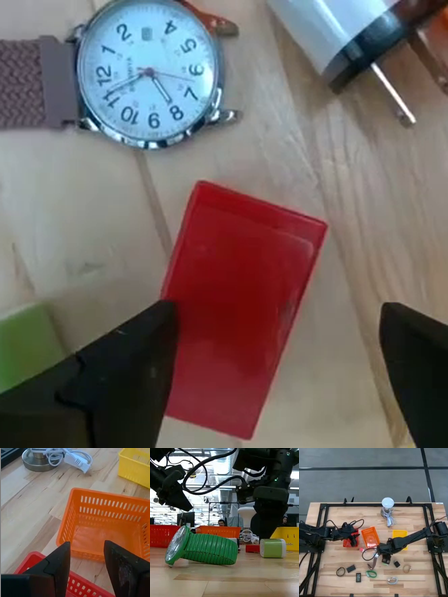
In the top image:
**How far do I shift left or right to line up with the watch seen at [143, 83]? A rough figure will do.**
left by 4 centimetres

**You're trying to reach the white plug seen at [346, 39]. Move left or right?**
right

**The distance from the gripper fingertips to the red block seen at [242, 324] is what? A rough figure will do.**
1 centimetre

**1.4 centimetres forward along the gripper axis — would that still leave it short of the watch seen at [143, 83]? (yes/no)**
yes

